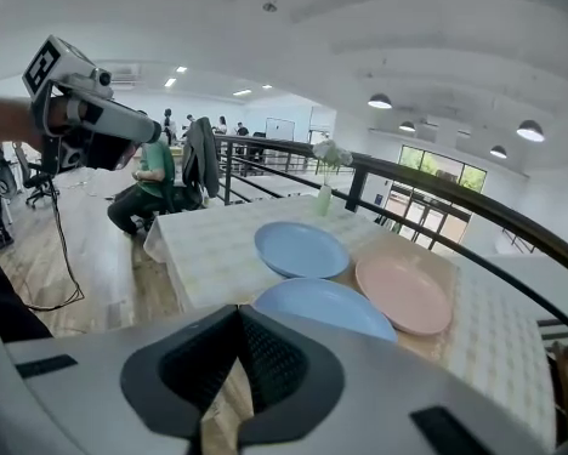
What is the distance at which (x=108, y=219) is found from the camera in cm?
157.9

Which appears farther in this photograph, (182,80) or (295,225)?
(182,80)

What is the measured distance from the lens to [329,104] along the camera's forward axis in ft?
14.419

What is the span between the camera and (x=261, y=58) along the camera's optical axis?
265.7 cm

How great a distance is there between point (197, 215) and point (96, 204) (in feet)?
8.786

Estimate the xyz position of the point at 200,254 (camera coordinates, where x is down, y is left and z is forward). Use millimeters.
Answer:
(68, 198, 410)

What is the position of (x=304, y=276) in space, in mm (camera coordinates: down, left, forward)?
(100, -43, 380)

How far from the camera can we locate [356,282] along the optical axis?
43.7 centimetres

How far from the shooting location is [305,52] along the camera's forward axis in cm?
294.4

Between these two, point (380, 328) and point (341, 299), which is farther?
point (341, 299)

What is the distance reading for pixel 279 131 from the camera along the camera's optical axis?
213.28 inches

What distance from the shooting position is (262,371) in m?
0.087

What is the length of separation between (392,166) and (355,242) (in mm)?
445

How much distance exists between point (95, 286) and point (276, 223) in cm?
140.5

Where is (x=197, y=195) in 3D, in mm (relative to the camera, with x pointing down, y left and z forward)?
(-286, 779, 1515)

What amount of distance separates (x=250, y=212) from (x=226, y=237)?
0.681ft

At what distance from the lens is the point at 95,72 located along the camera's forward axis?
0.313 ft

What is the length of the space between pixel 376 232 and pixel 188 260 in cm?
69.8

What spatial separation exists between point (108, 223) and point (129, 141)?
2.279 m

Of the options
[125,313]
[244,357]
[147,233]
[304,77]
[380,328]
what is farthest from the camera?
[304,77]

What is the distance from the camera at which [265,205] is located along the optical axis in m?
0.780

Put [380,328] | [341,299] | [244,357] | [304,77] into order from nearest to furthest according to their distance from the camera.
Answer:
1. [244,357]
2. [380,328]
3. [341,299]
4. [304,77]

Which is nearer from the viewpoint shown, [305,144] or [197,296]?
[197,296]
